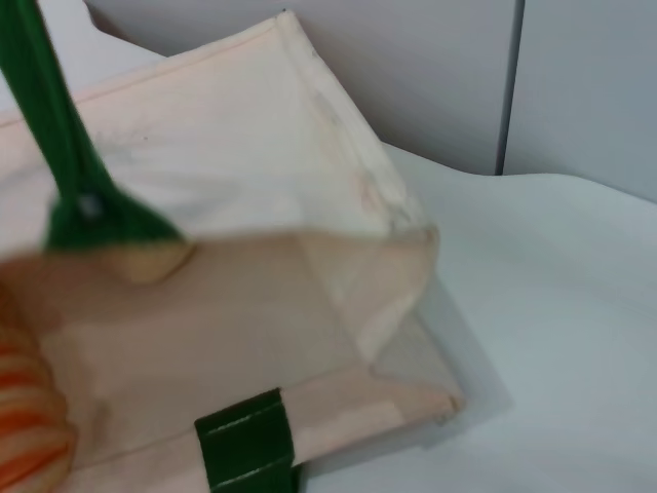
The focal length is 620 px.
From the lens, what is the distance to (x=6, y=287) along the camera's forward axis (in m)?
0.337

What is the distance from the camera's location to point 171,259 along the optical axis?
0.327 meters

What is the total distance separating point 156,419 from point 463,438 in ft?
0.439

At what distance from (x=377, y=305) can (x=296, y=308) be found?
0.040 metres

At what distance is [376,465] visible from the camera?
0.816 feet

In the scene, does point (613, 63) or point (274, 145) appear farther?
point (274, 145)

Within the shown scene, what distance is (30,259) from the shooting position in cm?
34.7

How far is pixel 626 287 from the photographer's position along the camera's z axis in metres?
0.284

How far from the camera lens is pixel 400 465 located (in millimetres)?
248

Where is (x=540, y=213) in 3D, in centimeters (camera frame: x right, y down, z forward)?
(10.3, -1.8, 31.5)

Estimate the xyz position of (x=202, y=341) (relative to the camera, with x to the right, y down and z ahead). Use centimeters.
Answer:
(-6.4, 4.5, 30.0)

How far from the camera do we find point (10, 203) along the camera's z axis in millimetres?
378

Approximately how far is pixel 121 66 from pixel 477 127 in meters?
0.254

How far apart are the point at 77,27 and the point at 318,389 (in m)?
0.364

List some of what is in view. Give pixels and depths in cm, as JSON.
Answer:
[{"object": "grey wall", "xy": [575, 82], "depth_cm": 29.8}]

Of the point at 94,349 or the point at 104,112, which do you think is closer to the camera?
the point at 94,349

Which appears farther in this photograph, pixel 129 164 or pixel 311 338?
pixel 129 164

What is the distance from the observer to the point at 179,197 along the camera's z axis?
35.7cm
